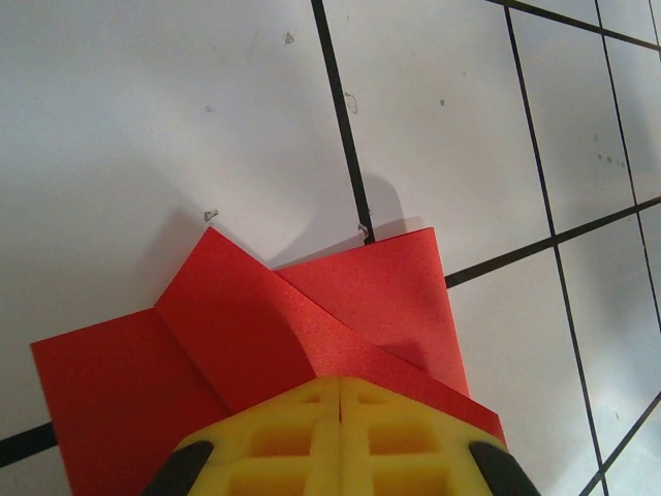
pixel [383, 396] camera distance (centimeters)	8.1
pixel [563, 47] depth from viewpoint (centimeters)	19.3
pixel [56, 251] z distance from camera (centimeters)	6.9
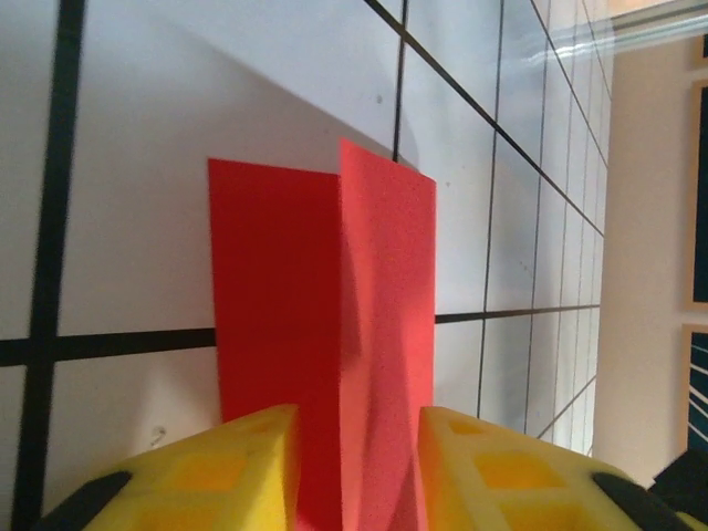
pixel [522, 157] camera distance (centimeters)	27.3
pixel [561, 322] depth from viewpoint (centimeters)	39.9
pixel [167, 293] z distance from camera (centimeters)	8.3
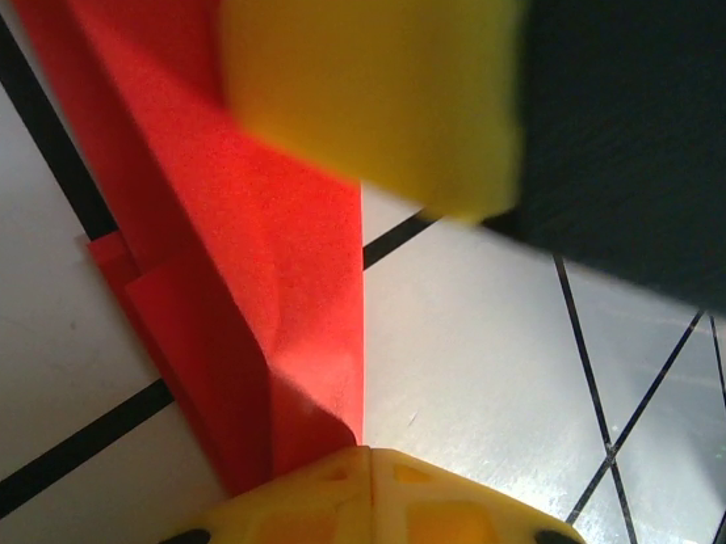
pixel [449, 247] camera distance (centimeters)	11.4
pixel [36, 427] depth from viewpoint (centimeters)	6.4
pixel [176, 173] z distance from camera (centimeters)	7.1
